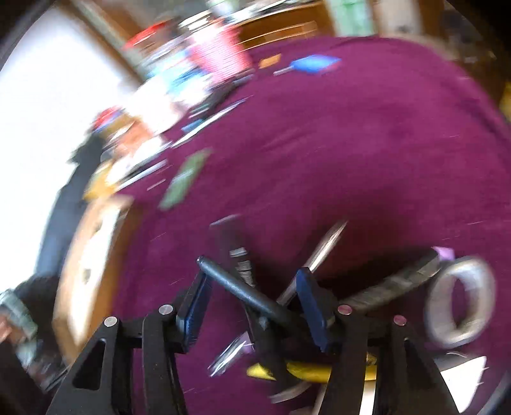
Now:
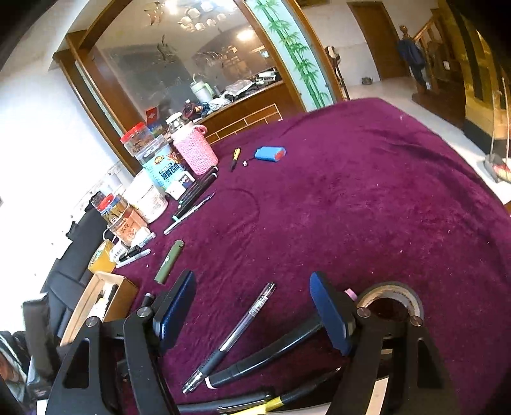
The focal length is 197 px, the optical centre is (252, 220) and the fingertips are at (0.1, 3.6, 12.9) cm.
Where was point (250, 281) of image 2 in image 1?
[303, 214]
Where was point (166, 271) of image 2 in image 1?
[186, 189]
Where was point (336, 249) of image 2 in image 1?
[412, 196]
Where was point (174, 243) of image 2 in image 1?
[194, 154]
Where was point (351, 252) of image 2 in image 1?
[428, 205]
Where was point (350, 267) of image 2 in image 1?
[429, 222]
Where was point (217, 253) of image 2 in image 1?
[253, 171]
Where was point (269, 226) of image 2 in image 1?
[321, 146]
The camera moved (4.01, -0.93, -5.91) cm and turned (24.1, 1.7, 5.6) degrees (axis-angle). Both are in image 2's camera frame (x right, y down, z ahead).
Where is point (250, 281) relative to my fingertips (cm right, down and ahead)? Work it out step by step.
Same point in image 1: (303, 214)
Lens distortion: small
With the camera's turn undone = (303, 214) rotated by (-24.1, -1.7, -5.6) degrees = (304, 295)
Shift in x = 304 - 250 = 54 px
Pixels from centre = 304 - 252 = 52 px
Depth = (focal length * move right - pixels from centre * move ahead) / shift = (197 * 4.01 - 52 * (-5.91)) / 54 = (789.97 - (-307.32)) / 54 = 1097.29 / 54 = 20.3 cm
Right of the camera ~ -0.2 cm
Down from the camera ~ 6.6 cm
Offset = (right, down, depth) - fingertips = (-0.2, 6.6, 20.3) - (0.1, 3.6, 12.9) = (-0.3, 3.0, 7.4) cm
Between the fingers? no
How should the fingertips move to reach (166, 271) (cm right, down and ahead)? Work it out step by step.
Same point in image 1: (186, 189)
Lens distortion: too large to triangulate
Depth ~ 27.4 cm
Right of the camera ~ -13.2 cm
Down from the camera ~ 7.9 cm
Offset = (right, down, depth) - fingertips = (-13.2, 7.9, 27.4) - (0.1, 3.6, 12.9) = (-13.3, 4.3, 14.5) cm
Between the fingers? no
